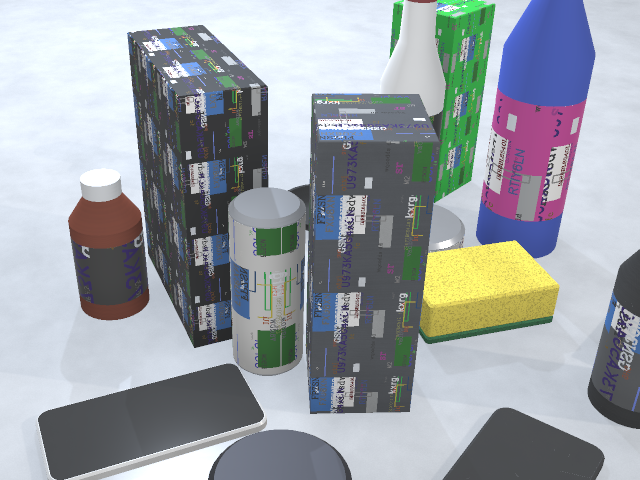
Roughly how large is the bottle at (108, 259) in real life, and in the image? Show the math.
True size ~ 12.2 cm
Endpoints: (99, 169), (115, 319)
Apparent size = sqrt((115 - 99)**2 + (319 - 169)**2) = 151 px
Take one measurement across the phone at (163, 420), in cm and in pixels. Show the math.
True size ~ 14.5 cm
Endpoints: (42, 453), (256, 396)
Apparent size = sqrt((256 - 42)**2 + (453 - 396)**2) = 221 px
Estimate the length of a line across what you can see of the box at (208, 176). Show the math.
True size ~ 24.7 cm
Endpoints: (194, 26), (224, 340)
Apparent size = sqrt((224 - 194)**2 + (340 - 26)**2) = 315 px
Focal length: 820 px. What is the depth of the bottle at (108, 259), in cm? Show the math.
Depth = focal length * true size / apparent size = 820 * 12.2 / 151 = 66.3 cm
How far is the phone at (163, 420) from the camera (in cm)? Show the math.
Depth = focal length * true size / apparent size = 820 * 14.5 / 221 = 53.8 cm
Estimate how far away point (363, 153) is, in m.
0.470
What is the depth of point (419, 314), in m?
0.532
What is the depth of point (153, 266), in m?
0.728
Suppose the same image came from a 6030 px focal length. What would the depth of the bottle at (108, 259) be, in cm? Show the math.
Depth = focal length * true size / apparent size = 6030 * 12.2 / 151 = 487.2 cm
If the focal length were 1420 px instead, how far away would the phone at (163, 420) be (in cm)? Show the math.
Depth = focal length * true size / apparent size = 1420 * 14.5 / 221 = 93.2 cm
